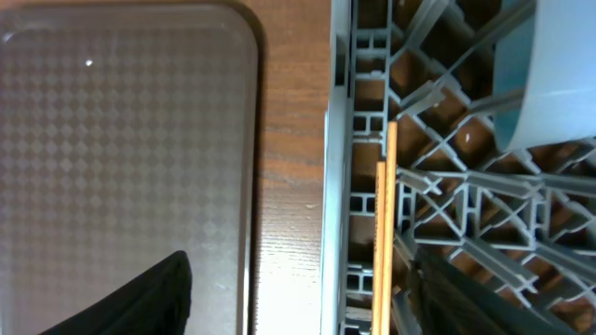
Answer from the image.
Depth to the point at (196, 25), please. about 28.1 centimeters
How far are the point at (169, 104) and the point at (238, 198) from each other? about 11.3 centimeters
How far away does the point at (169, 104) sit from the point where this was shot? about 28.9 centimeters
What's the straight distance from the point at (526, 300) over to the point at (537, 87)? about 19.6 centimeters
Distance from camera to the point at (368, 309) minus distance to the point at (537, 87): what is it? about 13.7 centimeters
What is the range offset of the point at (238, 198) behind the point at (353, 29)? about 3.8 centimeters
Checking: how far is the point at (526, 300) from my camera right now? about 24.3 centimeters
